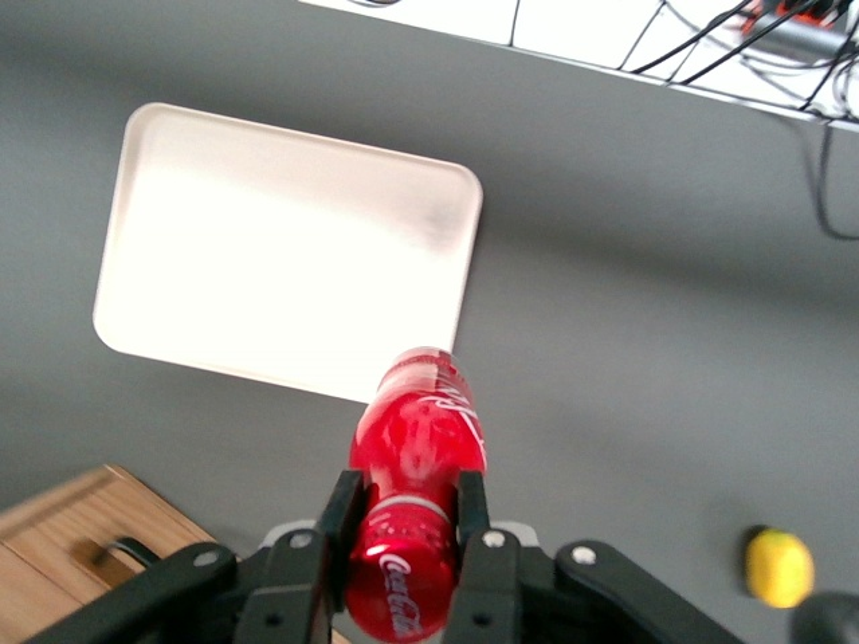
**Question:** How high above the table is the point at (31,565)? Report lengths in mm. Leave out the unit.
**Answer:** 150

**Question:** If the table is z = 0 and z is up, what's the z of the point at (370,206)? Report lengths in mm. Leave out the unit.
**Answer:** 0

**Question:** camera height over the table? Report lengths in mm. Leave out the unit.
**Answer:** 554

